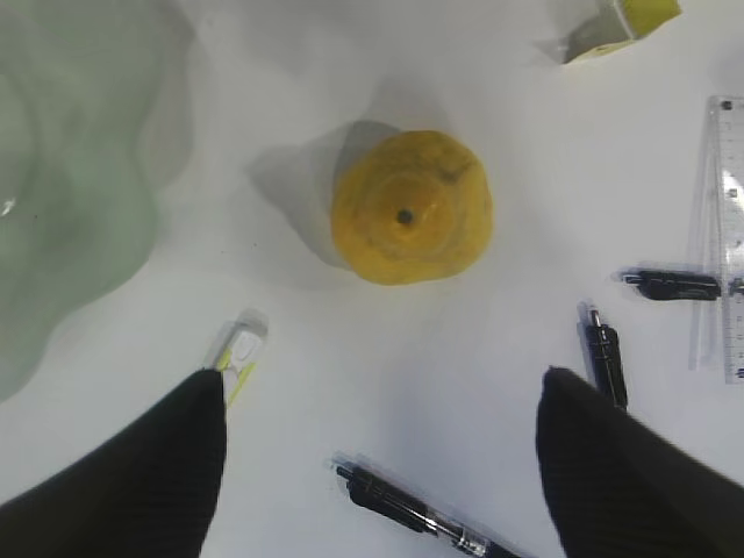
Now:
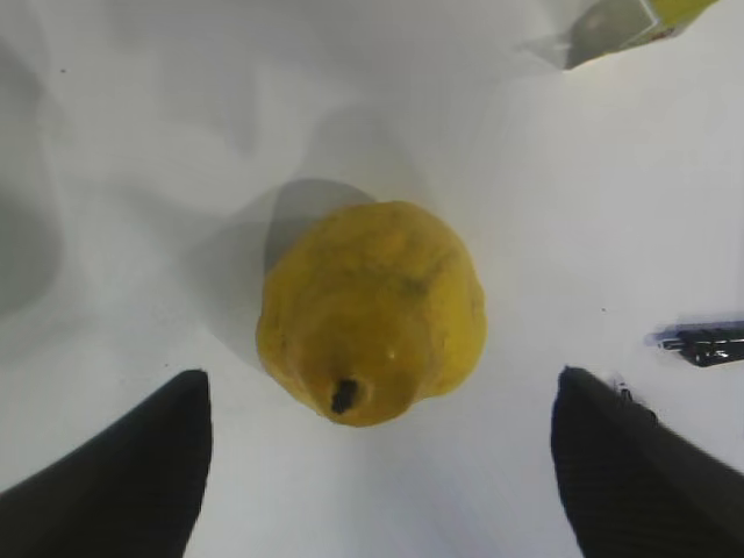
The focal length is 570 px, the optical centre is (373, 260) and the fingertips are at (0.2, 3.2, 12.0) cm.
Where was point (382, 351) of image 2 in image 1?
[429, 201]
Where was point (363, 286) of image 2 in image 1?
[415, 170]
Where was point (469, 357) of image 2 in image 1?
[479, 241]
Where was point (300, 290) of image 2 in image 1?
[370, 174]
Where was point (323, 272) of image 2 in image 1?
[386, 165]
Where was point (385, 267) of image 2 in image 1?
[429, 163]
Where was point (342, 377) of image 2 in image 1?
[403, 209]
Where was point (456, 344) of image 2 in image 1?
[472, 225]
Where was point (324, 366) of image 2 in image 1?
[391, 202]
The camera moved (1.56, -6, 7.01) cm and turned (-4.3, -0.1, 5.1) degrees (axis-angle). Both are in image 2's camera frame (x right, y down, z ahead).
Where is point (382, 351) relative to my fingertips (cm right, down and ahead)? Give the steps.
In image 1: (429, 201)
Lens distortion: small
With the camera's turn undone = (429, 201) rotated by (4.3, 0.1, -5.1) degrees = (423, 153)
Shift in y = 153 − 351 = -198 px
Pixels from centre = 153 − 260 = -107 px
Depth = (focal length × move down − pixels from centre × move ahead) ÷ shift = (570 × (-6) − (-107) × 7.01) ÷ (-198) = (-3420 − (-750.07)) ÷ (-198) = -2669.93 ÷ (-198) = 13.5 cm
Right of the camera = (x − centre x) × depth ÷ focal length = (382 − 373) × 13.5 ÷ 570 = 0.2 cm
Down from the camera = (y − centre y) × depth ÷ focal length = (351 − 260) × 13.5 ÷ 570 = 2.2 cm
From the fingertips = (right, down, depth) − fingertips = (0.2, 2.2, 13.5) − (0.2, 3.2, 12.0) = (0.0, -1.0, 1.5) cm
If I closed now, would that point be between the fingertips? no
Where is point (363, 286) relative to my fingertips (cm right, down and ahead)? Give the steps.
In image 1: (415, 170)
Lens distortion: small
With the camera's turn undone = (415, 170) rotated by (4.3, 0.1, -5.1) degrees = (406, 122)
Shift in y = 122 − 286 = -164 px
Pixels from centre = 122 − 260 = -138 px
Depth = (focal length × move down − pixels from centre × move ahead) ÷ shift = (570 × (-6) − (-138) × 7.01) ÷ (-164) = (-3420 − (-967.38)) ÷ (-164) = -2452.62 ÷ (-164) = 15.0 cm
Right of the camera = (x − centre x) × depth ÷ focal length = (363 − 373) × 15.0 ÷ 570 = -0.3 cm
Down from the camera = (y − centre y) × depth ÷ focal length = (286 − 260) × 15.0 ÷ 570 = 0.7 cm
From the fingertips = (right, down, depth) − fingertips = (-0.3, 0.7, 15.0) − (0.2, 3.2, 12.0) = (-0.5, -2.5, 3.0) cm
If I closed now, would that point be between the fingertips? no
